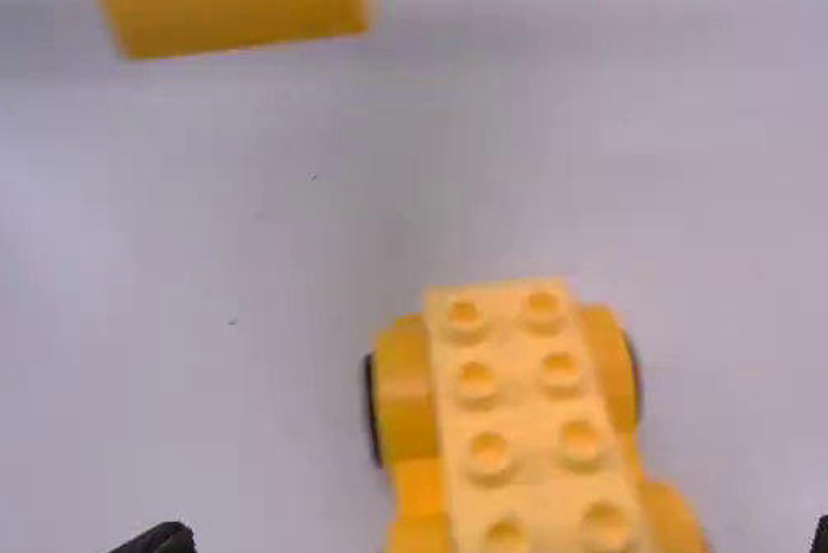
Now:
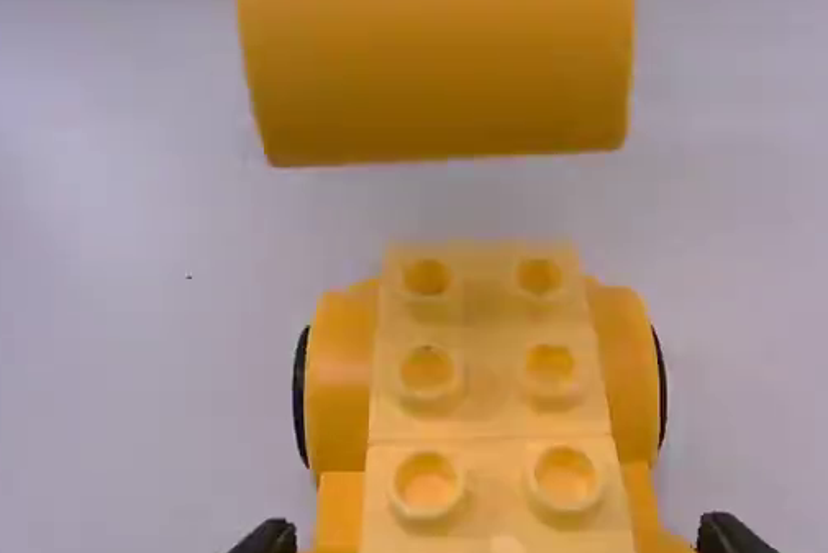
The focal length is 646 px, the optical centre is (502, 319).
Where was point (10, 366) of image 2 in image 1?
[96, 412]
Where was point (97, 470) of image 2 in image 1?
[186, 487]
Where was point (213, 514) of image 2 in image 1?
[287, 511]
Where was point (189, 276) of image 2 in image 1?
[230, 326]
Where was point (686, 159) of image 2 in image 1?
[626, 199]
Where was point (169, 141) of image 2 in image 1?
[190, 212]
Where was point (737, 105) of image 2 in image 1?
[664, 149]
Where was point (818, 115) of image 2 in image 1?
[731, 153]
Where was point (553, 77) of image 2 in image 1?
moved
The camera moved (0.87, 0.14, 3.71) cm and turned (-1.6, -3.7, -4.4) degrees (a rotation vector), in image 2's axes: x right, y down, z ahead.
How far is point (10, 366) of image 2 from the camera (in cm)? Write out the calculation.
Same point in image 1: (96, 412)
Lens distortion: small
With the camera's turn undone = (96, 412) rotated by (1.6, 3.7, 4.4) degrees = (148, 362)
Shift in x = 148 - 10 = 138 px
Pixels from centre = 148 - 502 = -354 px
Depth = (focal length * move right - pixels from centre * move ahead) / shift = (646 * 0.87 - (-354) * 3.71) / 138 = (562.02 - (-1313.34)) / 138 = 1875.36 / 138 = 13.6 cm
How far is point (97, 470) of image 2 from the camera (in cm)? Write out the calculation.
Same point in image 1: (186, 487)
Lens distortion: small
With the camera's turn undone = (186, 487) rotated by (1.6, 3.7, 4.4) degrees = (227, 441)
Shift in x = 227 - 97 = 130 px
Pixels from centre = 227 - 502 = -275 px
Depth = (focal length * move right - pixels from centre * move ahead) / shift = (646 * 0.87 - (-275) * 3.71) / 130 = (562.02 - (-1020.25)) / 130 = 1582.27 / 130 = 12.2 cm
